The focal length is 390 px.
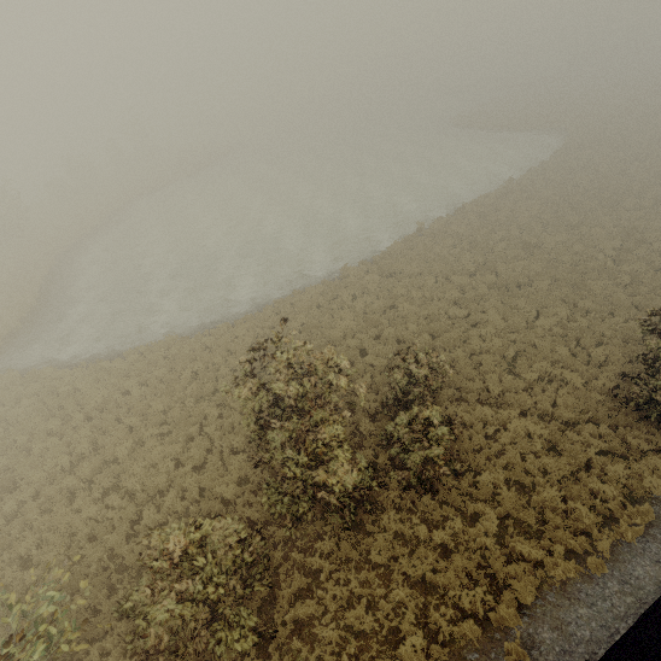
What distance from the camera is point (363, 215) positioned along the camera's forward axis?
105ft

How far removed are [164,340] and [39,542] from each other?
34.9ft

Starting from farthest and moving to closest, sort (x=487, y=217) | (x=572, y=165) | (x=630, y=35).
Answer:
1. (x=630, y=35)
2. (x=572, y=165)
3. (x=487, y=217)

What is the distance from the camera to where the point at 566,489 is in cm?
1075

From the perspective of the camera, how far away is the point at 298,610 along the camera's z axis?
9122mm

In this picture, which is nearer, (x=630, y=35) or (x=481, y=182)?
(x=481, y=182)

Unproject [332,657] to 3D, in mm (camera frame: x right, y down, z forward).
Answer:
(27, 7384, 8536)

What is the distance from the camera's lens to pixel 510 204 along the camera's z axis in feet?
91.1

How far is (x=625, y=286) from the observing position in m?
19.0

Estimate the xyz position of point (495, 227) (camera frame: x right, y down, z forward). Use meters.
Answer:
(10.13, -6.38, 24.72)

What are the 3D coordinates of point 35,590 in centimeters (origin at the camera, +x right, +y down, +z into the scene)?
(-645, 568, 793)

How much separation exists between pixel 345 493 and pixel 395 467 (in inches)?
114

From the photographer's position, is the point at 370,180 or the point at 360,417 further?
the point at 370,180

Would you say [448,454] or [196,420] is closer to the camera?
[448,454]

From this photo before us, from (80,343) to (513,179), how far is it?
1304 inches

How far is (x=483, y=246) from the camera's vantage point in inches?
915

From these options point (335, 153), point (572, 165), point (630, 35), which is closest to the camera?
point (572, 165)

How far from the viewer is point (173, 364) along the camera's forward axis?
18.0 meters

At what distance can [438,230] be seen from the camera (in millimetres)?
26242
